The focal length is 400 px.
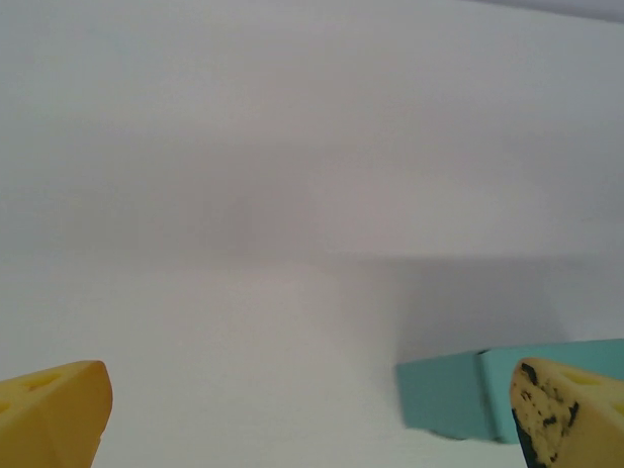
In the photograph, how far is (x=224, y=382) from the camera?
9.98 inches

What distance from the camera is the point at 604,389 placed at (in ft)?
0.244

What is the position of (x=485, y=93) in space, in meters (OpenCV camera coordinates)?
(0.173, -0.140, 0.395)

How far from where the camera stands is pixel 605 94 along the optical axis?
1.405 ft

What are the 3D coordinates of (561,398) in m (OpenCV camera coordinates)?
(0.048, 0.032, 0.076)

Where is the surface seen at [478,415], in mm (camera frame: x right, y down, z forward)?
(80, 87, 190)

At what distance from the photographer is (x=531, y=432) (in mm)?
85

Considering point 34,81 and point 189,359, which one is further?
point 34,81

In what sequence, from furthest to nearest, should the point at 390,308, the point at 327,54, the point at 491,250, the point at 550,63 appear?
1. the point at 550,63
2. the point at 327,54
3. the point at 491,250
4. the point at 390,308

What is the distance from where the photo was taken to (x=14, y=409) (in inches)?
2.64

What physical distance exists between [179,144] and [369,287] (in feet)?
0.607

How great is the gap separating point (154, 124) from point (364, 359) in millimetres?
241

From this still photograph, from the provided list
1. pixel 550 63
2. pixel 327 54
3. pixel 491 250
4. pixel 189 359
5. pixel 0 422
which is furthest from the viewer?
pixel 550 63

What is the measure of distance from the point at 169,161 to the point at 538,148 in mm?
338

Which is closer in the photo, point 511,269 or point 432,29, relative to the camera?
point 511,269

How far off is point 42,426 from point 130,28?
1.196 ft

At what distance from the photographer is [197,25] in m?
0.358

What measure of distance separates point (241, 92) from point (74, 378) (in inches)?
11.81

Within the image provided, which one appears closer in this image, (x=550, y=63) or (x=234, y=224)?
(x=234, y=224)

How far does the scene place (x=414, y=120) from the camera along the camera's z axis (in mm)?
364

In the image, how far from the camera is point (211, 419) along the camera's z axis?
24.4cm

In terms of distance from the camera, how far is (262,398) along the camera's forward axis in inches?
10.01

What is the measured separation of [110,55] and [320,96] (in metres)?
0.181
